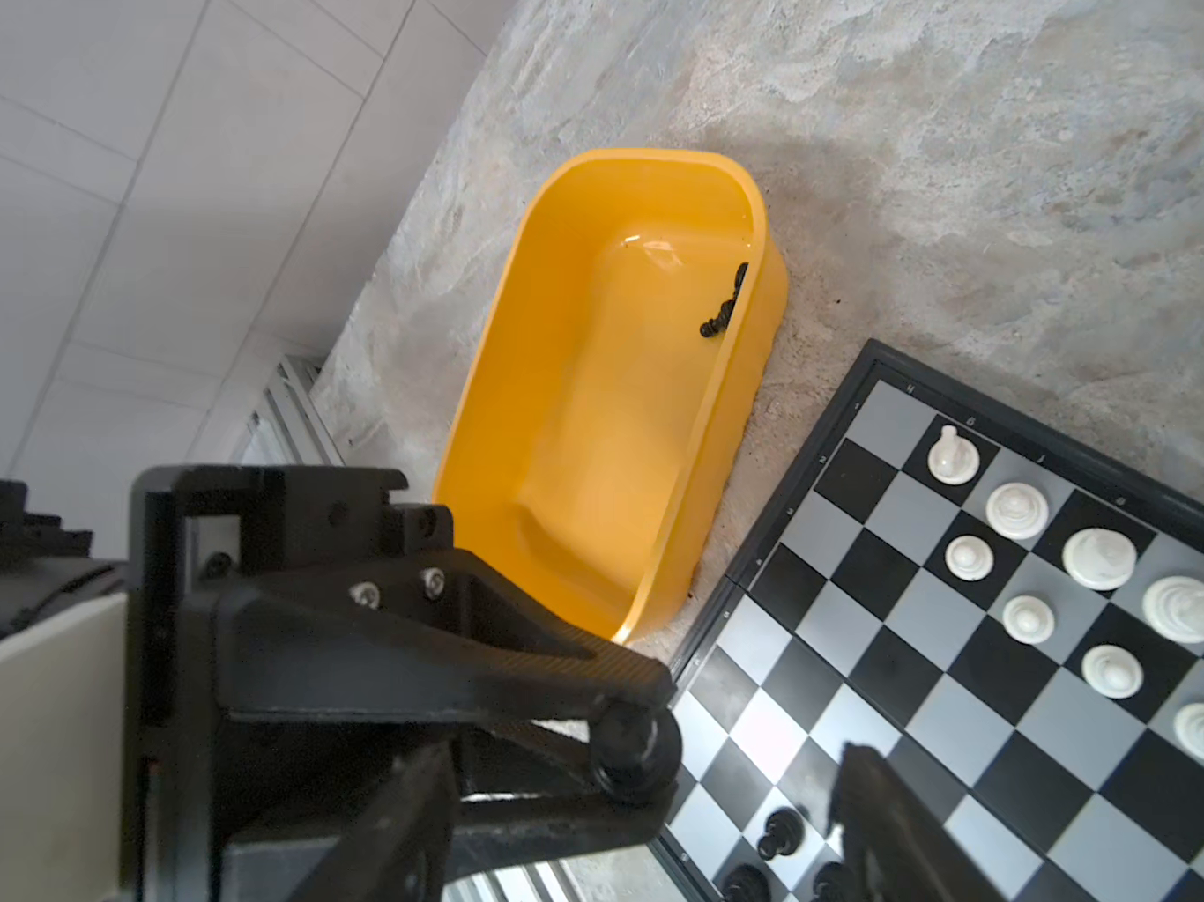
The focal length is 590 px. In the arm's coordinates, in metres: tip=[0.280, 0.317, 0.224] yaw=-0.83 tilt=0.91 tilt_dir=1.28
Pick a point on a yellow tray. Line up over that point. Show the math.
Yellow tray: at (650, 161)
Where the gripper would land: (677, 764)
Error right in the picture ≈ -0.079 m
Error up in the picture ≈ 0.241 m
Picture right, in the arm's axes = (cos(yaw), sin(yaw)) = (cos(-0.83), sin(-0.83)) = (0.675, -0.738)
Picture up, in the arm's axes = (-sin(yaw), cos(yaw)) = (0.738, 0.675)
Move = error right × picture right + error up × picture up = -0.079 × (0.675, -0.738) + 0.241 × (0.738, 0.675) = (0.125, 0.221) m
New position = tip + move = (0.280, 0.317) + (0.125, 0.221) = (0.405, 0.538) m
Length of the move = √(0.125² + 0.221²) = 0.254 m
Lined up before moving (within 0.02 m)? 0.254 ≥ 0.02, so no
